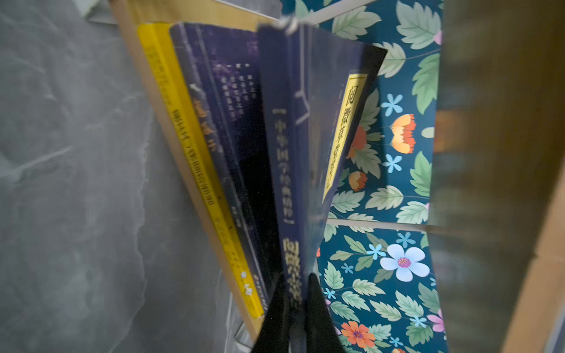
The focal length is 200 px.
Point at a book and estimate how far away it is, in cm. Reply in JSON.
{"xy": [156, 41], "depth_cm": 9.7}
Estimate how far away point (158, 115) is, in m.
0.12
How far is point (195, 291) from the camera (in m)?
0.17
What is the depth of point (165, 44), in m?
0.10
